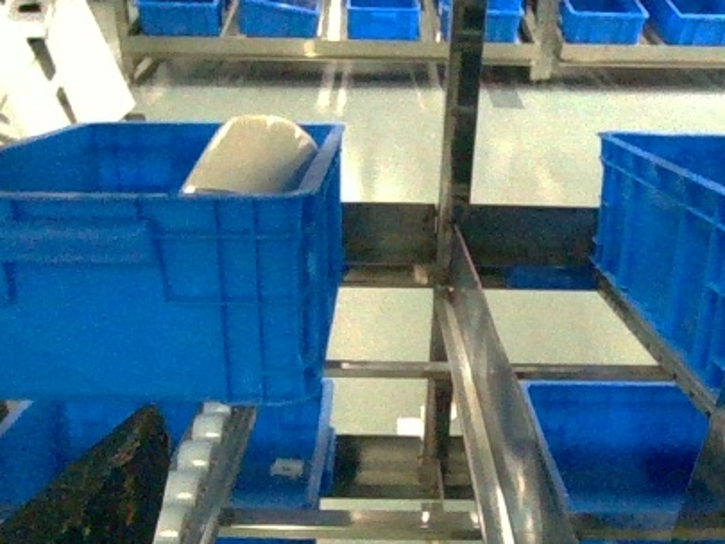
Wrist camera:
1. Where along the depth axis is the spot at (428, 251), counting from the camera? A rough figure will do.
95 cm.
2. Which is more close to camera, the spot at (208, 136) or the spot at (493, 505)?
The spot at (493, 505).
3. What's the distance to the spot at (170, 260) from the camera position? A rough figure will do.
51 cm.
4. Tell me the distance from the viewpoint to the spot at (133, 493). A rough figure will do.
9 cm.
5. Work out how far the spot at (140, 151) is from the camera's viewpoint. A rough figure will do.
91 cm.
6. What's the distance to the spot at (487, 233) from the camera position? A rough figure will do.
92 cm.
